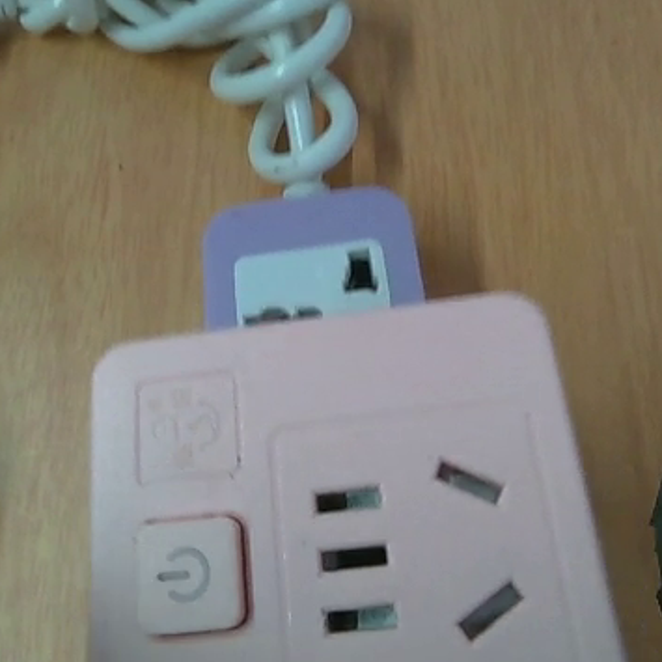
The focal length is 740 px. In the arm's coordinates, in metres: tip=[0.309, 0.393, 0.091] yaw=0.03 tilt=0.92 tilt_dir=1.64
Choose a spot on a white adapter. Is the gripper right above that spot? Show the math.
White adapter: at (342, 517)
Going straight down, the gripper lands at: (314, 515)
Error right in the picture ≈ 0.004 m
Error up in the picture ≈ -0.002 m
Picture right, in the arm's axes = (cos(yaw), sin(yaw)) = (cos(0.03), sin(0.03)) = (1.000, 0.030)
Picture up, in the arm's axes = (-sin(yaw), cos(yaw)) = (-0.030, 1.000)
Move = error right × picture right + error up × picture up = 0.004 × (1.000, 0.030) + (-0.002) × (-0.030, 1.000) = (0.004, -0.002) m
New position = tip + move = (0.309, 0.393) + (0.004, -0.002) = (0.313, 0.391) m
Distance to move = √(0.004² + (-0.002)²) = 0.004 m
Lined up (within 0.02 m)? 0.004 < 0.02, so yes
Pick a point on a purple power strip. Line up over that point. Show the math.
Purple power strip: at (358, 213)
Going straight down, the gripper lands at: (314, 515)
Error right in the picture ≈ 0.007 m
Error up in the picture ≈ 0.072 m
Picture right, in the arm's axes = (cos(yaw), sin(yaw)) = (cos(0.03), sin(0.03)) = (1.000, 0.030)
Picture up, in the arm's axes = (-sin(yaw), cos(yaw)) = (-0.030, 1.000)
Move = error right × picture right + error up × picture up = 0.007 × (1.000, 0.030) + 0.072 × (-0.030, 1.000) = (0.005, 0.072) m
New position = tip + move = (0.309, 0.393) + (0.005, 0.072) = (0.314, 0.465) m
Distance to move = √(0.005² + 0.072²) = 0.072 m
Lined up already (within 0.02 m)? 0.072 ≥ 0.02, so no
